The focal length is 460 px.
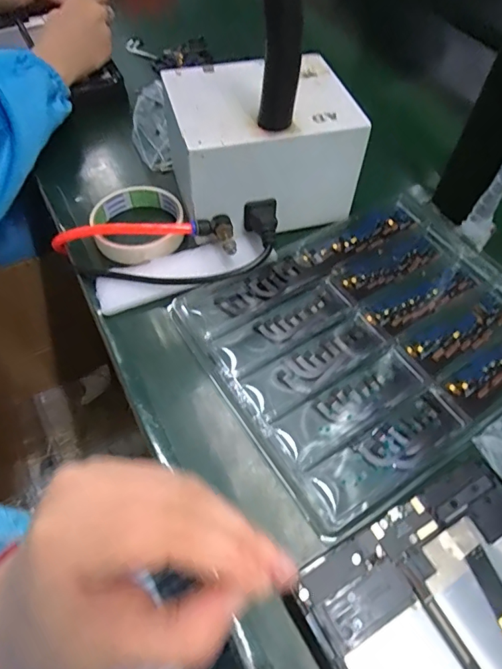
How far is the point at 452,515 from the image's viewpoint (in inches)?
10.96

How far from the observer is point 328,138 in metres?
0.377

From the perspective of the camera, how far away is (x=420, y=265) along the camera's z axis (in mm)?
427

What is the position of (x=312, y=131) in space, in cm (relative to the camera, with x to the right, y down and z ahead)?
(5.1, -16.7, 37.5)

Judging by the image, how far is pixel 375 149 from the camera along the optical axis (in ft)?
6.804

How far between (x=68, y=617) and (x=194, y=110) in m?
0.375

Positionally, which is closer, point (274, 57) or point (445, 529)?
point (445, 529)

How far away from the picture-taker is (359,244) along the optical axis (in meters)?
0.429

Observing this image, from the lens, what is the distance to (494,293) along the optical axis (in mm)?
408

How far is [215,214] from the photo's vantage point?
1.341 ft

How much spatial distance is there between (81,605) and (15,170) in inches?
18.69

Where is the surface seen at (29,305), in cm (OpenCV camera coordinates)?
(-35.6, -4.7, 73.6)

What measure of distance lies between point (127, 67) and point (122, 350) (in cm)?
46.1

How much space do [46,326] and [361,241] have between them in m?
0.584

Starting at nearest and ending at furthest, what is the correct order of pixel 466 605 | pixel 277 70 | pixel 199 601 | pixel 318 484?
pixel 199 601
pixel 466 605
pixel 318 484
pixel 277 70

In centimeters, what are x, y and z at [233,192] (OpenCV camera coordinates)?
(-1.5, -12.3, 39.7)

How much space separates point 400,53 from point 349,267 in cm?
185.0

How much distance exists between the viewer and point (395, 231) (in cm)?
44.3

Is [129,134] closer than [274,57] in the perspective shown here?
No

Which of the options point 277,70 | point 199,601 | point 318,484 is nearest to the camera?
point 199,601

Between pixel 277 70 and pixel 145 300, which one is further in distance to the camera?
pixel 145 300

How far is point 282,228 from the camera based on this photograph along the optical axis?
1.456 feet

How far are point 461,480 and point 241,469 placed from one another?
14.3cm
